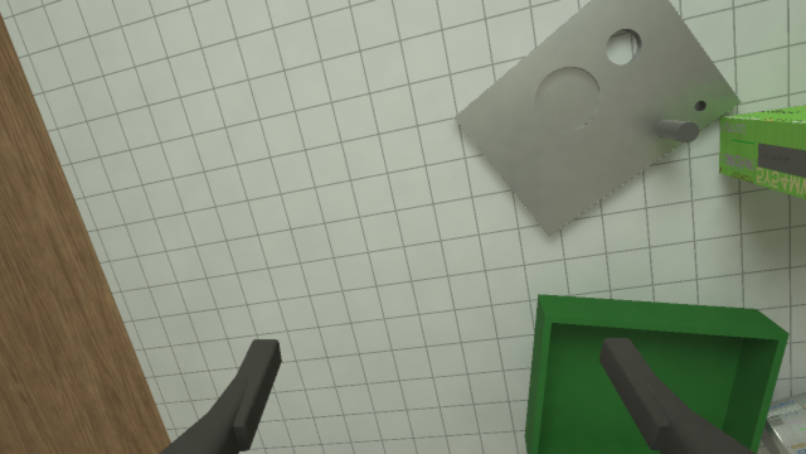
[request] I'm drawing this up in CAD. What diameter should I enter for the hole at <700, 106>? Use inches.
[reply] About 0.3 inches
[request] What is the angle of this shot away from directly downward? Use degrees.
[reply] About 18 degrees
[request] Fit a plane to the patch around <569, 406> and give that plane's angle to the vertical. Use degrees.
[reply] About 90 degrees
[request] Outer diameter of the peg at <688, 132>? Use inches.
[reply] About 0.6 inches
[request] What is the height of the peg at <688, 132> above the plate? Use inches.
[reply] About 1.7 inches
